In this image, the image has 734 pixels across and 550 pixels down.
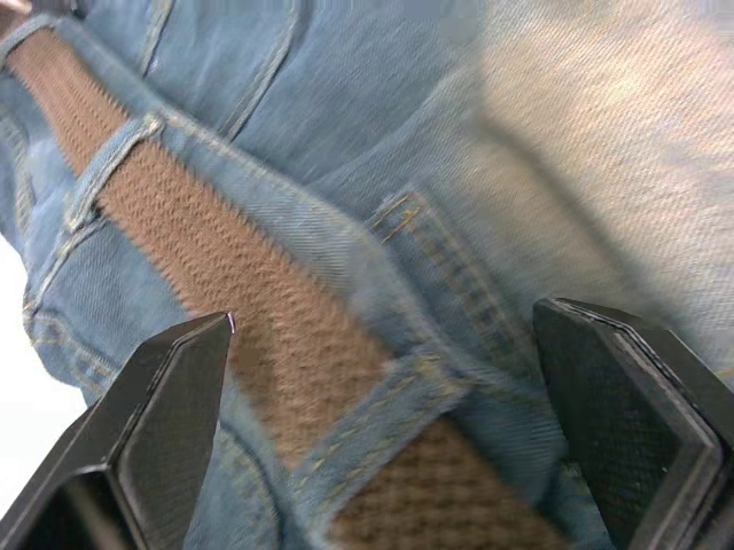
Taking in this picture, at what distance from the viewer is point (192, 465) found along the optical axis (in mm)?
77

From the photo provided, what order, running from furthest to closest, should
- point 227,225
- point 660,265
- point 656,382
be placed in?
point 227,225
point 660,265
point 656,382

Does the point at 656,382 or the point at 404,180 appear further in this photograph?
the point at 404,180

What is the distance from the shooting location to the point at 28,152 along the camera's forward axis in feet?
0.637

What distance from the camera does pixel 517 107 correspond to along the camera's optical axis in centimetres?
10.2

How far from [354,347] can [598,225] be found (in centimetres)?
5.7

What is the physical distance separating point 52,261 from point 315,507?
123mm

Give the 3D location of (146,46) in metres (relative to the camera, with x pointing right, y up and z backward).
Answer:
(-0.090, 0.091, -0.181)

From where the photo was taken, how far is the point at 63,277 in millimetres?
146

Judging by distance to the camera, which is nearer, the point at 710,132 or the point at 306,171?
the point at 710,132

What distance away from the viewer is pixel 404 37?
4.76 inches

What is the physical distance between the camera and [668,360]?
2.56 inches

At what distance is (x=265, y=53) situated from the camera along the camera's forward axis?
5.79 inches

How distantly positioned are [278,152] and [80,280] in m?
0.076

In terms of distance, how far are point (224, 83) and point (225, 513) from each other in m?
0.135

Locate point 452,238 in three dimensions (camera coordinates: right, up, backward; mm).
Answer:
(20, 8, -109)

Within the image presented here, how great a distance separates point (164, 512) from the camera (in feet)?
0.219

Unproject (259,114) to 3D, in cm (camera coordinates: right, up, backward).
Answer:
(-3.5, 5.1, -14.7)

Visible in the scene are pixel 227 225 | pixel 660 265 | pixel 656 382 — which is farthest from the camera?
pixel 227 225

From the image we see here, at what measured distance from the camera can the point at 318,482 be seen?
0.293 feet

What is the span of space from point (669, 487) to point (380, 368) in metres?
0.051

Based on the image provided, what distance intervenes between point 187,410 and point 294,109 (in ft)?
0.324
